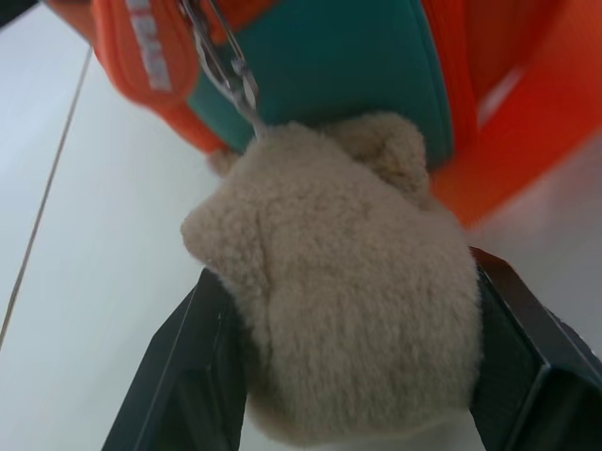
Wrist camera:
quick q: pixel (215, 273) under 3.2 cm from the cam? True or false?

False.

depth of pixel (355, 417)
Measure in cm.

6.6 cm.

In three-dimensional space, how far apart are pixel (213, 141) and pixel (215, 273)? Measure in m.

0.046 m.

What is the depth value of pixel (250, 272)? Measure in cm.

6.5 cm.

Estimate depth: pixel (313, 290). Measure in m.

0.064 m.

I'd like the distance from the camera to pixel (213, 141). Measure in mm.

101 mm.

